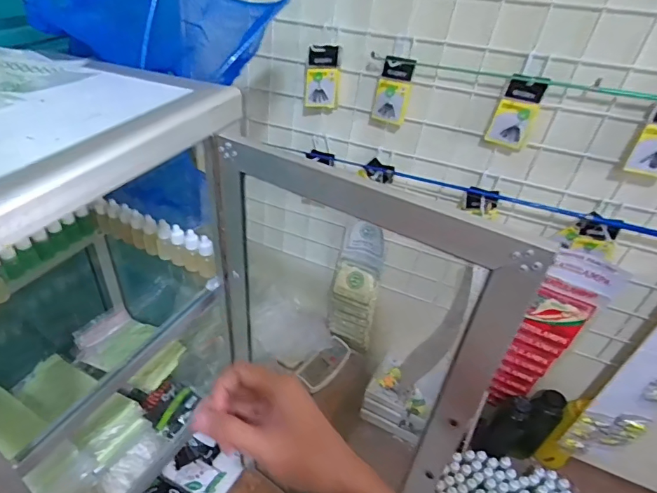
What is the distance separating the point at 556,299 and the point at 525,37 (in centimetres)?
41.4

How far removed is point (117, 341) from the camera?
682mm

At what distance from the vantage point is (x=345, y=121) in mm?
826

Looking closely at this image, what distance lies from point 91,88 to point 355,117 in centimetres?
48.7

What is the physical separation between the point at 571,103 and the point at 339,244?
0.442m

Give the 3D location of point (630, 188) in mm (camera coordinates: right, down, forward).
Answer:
(412, -73, 727)

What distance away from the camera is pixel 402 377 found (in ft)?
3.322

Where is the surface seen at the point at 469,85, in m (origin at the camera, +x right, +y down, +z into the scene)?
(0.197, -0.232, 0.739)

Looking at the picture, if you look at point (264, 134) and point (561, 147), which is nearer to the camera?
point (561, 147)

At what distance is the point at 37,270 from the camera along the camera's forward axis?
0.536m

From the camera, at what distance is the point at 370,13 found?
72.2 centimetres

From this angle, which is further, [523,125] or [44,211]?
[523,125]

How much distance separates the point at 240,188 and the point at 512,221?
533 millimetres

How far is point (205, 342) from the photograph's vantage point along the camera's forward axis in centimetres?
91.0

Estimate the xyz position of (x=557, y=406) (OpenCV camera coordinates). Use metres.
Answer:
(0.426, 0.312, 0.920)

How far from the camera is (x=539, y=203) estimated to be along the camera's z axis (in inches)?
30.67

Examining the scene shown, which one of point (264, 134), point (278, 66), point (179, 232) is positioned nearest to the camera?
point (179, 232)

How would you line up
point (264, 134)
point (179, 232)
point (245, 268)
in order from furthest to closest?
1. point (264, 134)
2. point (179, 232)
3. point (245, 268)

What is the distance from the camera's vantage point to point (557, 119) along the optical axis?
719mm

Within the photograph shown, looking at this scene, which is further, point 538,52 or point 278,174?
point 538,52

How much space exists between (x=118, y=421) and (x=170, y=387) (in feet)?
0.594

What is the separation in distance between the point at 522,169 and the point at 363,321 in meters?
0.413

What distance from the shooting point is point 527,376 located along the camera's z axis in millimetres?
924
